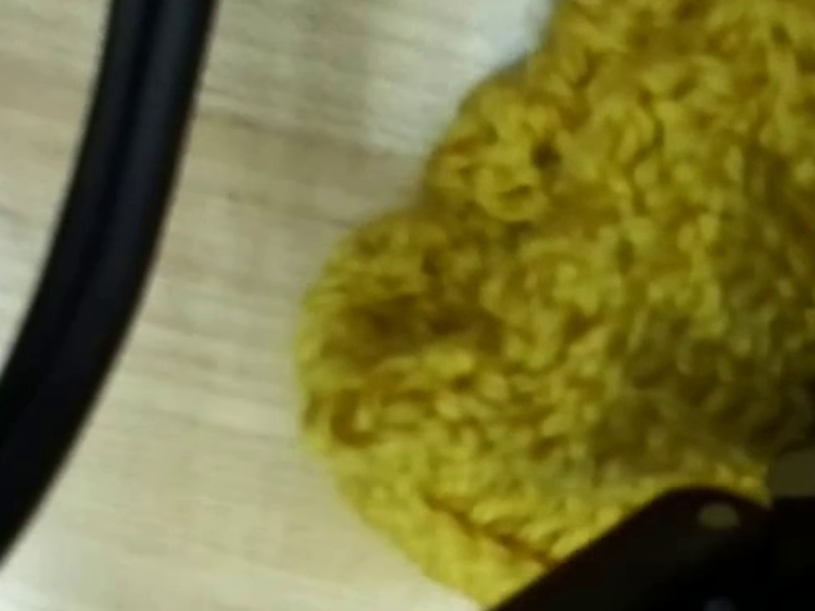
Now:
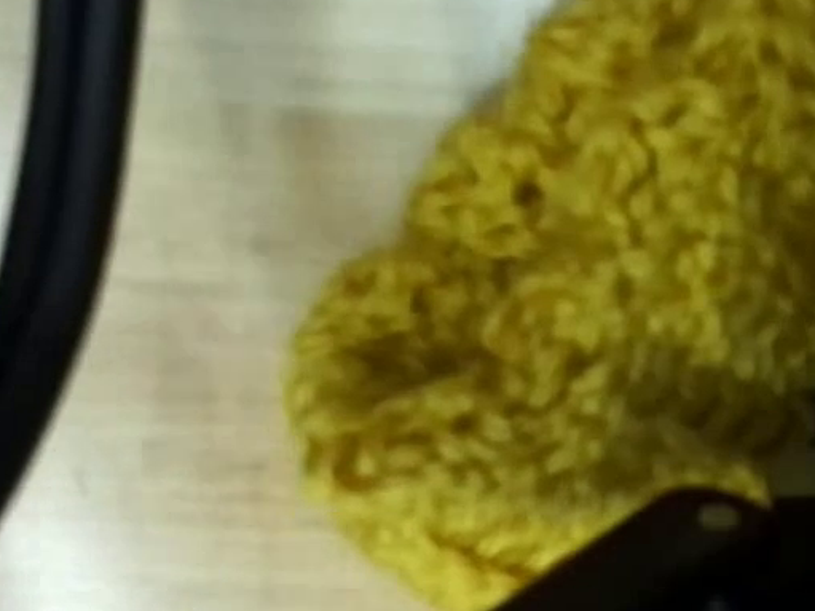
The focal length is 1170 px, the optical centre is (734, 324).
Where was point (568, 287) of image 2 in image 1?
moved
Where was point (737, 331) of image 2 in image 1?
moved
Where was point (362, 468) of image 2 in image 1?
moved
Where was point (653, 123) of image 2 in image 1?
moved
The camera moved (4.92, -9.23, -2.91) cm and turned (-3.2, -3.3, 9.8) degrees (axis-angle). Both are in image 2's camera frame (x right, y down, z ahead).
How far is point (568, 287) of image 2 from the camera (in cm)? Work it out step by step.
In image 1: it moved, so can't triangulate
Depth ≈ 14.5 cm
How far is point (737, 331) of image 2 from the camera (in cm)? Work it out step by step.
In image 1: it moved, so can't triangulate
Depth ≈ 14.4 cm
